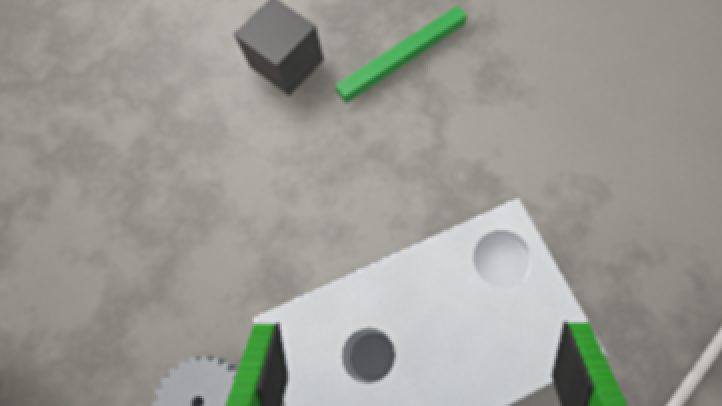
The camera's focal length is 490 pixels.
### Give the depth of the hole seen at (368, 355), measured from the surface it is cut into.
3.0 cm

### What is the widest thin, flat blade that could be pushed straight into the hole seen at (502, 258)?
2.2 cm

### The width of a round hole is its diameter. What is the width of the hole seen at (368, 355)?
1.9 cm

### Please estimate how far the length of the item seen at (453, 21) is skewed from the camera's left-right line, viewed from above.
36 deg

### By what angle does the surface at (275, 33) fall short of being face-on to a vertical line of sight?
0 deg

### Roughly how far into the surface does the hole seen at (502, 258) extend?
0.6 cm

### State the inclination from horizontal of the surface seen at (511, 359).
0 deg

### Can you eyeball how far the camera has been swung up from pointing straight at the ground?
19 deg

